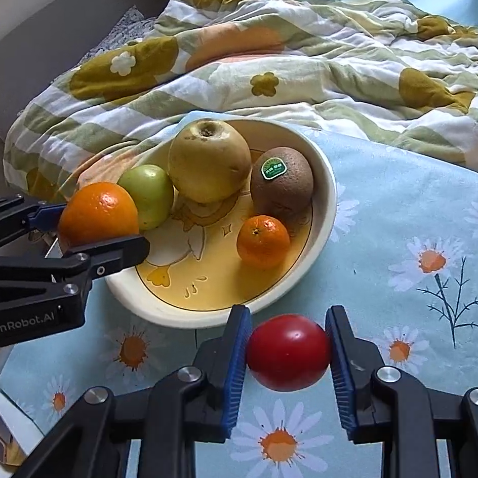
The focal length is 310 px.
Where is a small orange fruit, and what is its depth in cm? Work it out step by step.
Pixel: (263, 240)
Endpoints: (251, 266), (275, 218)
Size in pixels = √((275 - 251)² + (266 - 218)²) = 54 px
Physical size ≈ 3.7 cm
Depth = focal length × physical size / size in pixels = 310 × 3.7 / 54 = 21.2 cm
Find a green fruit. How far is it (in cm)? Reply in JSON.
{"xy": [148, 185], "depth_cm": 23.2}
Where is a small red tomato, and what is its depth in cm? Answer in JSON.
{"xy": [288, 352], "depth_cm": 9.8}
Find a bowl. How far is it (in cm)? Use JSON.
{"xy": [193, 274], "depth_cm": 23.5}
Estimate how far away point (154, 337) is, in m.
0.219
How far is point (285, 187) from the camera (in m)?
0.223
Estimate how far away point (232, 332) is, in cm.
9.8
